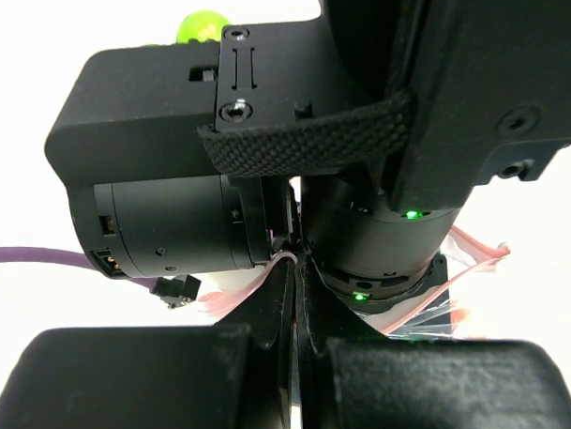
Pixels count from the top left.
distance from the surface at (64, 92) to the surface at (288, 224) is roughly 19.7 inches
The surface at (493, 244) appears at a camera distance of 14.2 inches.
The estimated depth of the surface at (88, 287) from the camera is 13.3 inches.
